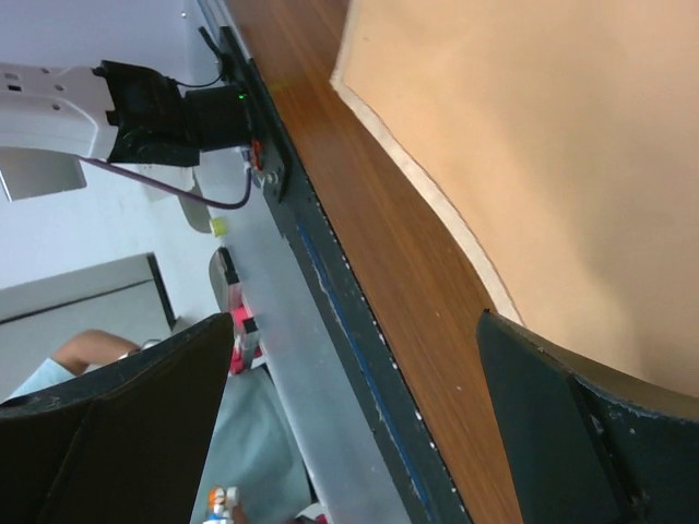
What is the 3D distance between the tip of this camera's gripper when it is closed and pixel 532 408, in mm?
65

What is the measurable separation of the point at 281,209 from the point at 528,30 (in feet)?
1.16

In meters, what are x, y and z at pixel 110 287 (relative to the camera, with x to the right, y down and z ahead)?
(-1.387, 0.106, 2.389)

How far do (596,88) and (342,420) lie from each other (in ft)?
1.48

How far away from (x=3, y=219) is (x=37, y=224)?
14.4cm

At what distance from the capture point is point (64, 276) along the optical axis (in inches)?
90.28

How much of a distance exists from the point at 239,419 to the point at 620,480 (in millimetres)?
1027

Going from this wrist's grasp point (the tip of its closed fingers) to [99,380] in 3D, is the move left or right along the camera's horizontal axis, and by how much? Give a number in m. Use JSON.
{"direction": "left", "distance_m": 0.050}

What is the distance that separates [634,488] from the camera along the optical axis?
6.7cm

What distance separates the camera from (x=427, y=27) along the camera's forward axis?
198 mm

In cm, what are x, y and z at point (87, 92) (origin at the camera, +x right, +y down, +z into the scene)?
(-22.5, -14.7, 35.3)

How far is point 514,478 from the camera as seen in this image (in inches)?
4.63

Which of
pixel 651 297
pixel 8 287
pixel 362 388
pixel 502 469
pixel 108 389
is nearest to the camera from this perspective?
pixel 108 389

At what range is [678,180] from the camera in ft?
0.41

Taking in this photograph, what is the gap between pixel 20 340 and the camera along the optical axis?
7.135ft

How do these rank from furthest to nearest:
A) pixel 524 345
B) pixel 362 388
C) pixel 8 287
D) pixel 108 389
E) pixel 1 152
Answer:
pixel 8 287
pixel 1 152
pixel 362 388
pixel 524 345
pixel 108 389

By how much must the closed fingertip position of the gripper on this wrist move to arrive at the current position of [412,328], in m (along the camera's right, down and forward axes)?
(0.039, 0.024, 0.153)

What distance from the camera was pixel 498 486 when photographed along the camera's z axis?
26.3cm

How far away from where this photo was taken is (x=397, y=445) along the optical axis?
375mm

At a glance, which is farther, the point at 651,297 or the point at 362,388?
the point at 362,388

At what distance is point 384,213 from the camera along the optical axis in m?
0.29

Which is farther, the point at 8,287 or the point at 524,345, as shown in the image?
the point at 8,287

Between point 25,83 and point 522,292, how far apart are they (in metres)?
0.39

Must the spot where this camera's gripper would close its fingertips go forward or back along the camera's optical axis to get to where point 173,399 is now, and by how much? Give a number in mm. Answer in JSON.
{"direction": "back", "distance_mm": 48}

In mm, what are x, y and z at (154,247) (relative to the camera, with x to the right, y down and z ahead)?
(-1177, -124, 2470)

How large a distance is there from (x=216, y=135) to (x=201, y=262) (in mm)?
2135

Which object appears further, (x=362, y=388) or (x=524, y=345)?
(x=362, y=388)
